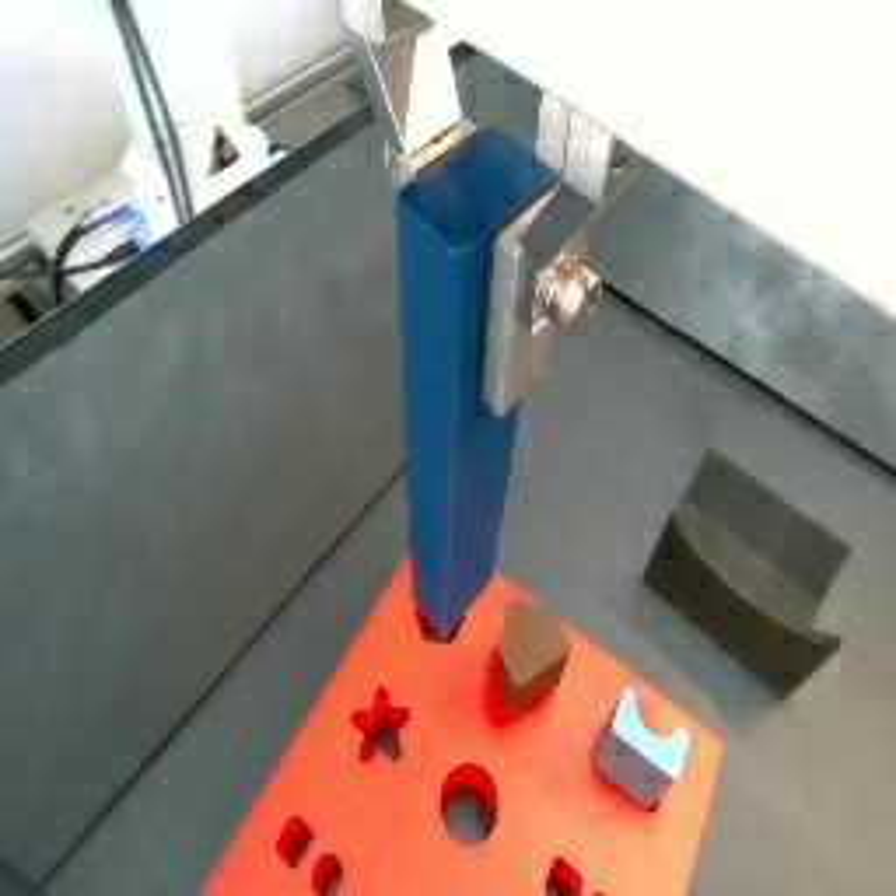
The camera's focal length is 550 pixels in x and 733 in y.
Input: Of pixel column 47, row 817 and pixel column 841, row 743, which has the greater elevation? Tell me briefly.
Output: The one that's higher is pixel column 47, row 817.
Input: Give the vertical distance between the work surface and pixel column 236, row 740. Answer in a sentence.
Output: Relative to the work surface, the height of pixel column 236, row 740 is 0.000 m.
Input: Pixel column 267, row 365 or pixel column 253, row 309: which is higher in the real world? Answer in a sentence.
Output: Of pixel column 267, row 365 and pixel column 253, row 309, pixel column 253, row 309 is higher.
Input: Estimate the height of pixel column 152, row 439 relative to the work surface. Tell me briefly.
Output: Pixel column 152, row 439 is 0.112 m above the work surface.
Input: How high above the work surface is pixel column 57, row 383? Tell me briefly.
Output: Pixel column 57, row 383 is 0.153 m above the work surface.
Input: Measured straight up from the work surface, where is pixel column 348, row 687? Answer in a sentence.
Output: Relative to the work surface, the height of pixel column 348, row 687 is 0.050 m.
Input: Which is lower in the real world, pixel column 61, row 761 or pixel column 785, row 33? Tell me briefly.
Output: The one that's lower is pixel column 61, row 761.
